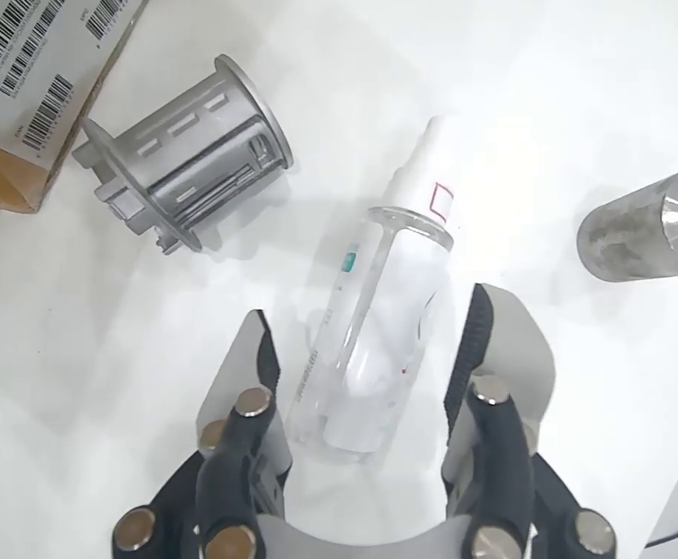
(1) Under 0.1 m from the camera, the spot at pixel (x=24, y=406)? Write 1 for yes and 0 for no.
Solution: 0
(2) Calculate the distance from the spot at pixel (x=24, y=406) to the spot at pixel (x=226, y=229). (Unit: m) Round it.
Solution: 0.13 m
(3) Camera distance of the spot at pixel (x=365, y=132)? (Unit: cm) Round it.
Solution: 18 cm
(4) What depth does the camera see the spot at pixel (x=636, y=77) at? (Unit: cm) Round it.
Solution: 17 cm
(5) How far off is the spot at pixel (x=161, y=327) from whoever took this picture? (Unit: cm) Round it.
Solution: 18 cm
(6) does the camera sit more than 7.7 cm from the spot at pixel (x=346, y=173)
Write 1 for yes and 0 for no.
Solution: 1
